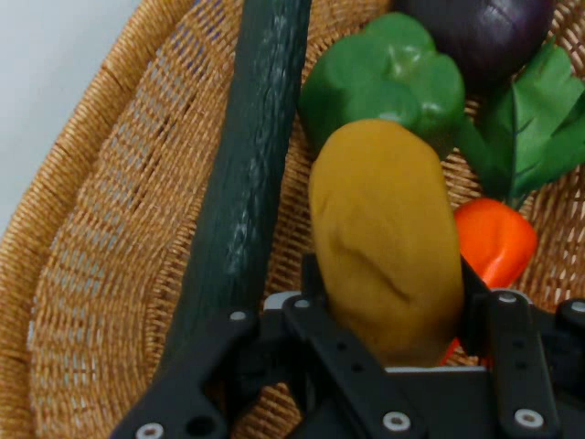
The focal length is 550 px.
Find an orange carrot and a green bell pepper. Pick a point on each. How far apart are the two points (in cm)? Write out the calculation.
Orange carrot: pixel (494, 243), depth: about 24.6 cm
Green bell pepper: pixel (383, 79), depth: about 24.3 cm
Difference in the image plane: about 8.8 cm
Depth difference = 24.6 - 24.3 = 0.3 cm
Distance = sqrt(difference in the image plane^2 + depth difference^2) = sqrt(8.8^2 + 0.3^2) = 8.8 cm
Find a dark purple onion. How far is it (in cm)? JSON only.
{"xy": [474, 32], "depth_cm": 26.5}
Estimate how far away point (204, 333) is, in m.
0.14
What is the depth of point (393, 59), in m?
0.25
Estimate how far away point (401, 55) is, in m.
0.25
